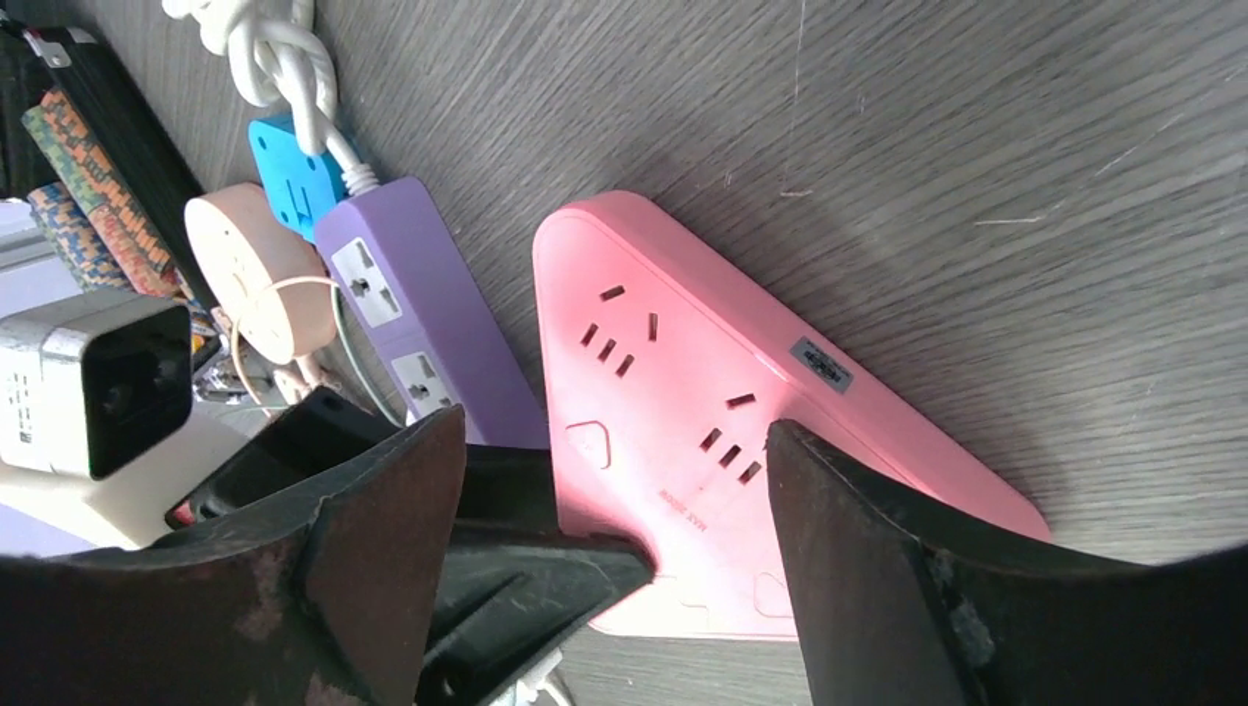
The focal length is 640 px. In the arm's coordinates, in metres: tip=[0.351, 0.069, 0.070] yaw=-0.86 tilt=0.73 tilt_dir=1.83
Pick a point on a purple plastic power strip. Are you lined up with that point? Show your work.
Purple plastic power strip: at (387, 249)
Going straight down, the gripper lands at: (663, 389)
Gap right in the image ~ -0.132 m
Gap up in the image ~ -0.002 m
Image right, in the arm's axes = (cos(yaw), sin(yaw)) = (cos(-0.86), sin(-0.86)) = (0.652, -0.758)
Image up, in the arm's axes = (-sin(yaw), cos(yaw)) = (0.758, 0.652)
Move = gap right * image right + gap up * image up = -0.132 * (0.652, -0.758) + (-0.002) * (0.758, 0.652) = (-0.088, 0.099) m
Goal = tip + move = (0.351, 0.069) + (-0.088, 0.099) = (0.263, 0.168) m
Distance to move = sqrt((-0.088)**2 + 0.099**2) = 0.132 m
Lined up (within 0.02 m)? 0.132 >= 0.02, so no
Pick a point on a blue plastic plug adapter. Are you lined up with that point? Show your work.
Blue plastic plug adapter: at (305, 190)
Going straight down, the gripper lands at: (663, 389)
Gap right in the image ~ -0.208 m
Gap up in the image ~ 0.002 m
Image right, in the arm's axes = (cos(yaw), sin(yaw)) = (cos(-0.86), sin(-0.86)) = (0.652, -0.758)
Image up, in the arm's axes = (-sin(yaw), cos(yaw)) = (0.758, 0.652)
Move = gap right * image right + gap up * image up = -0.208 * (0.652, -0.758) + 0.002 * (0.758, 0.652) = (-0.134, 0.159) m
Goal = tip + move = (0.351, 0.069) + (-0.134, 0.159) = (0.217, 0.228) m
Distance to move = sqrt((-0.134)**2 + 0.159**2) = 0.208 m
Lined up (within 0.02 m)? 0.208 >= 0.02, so no
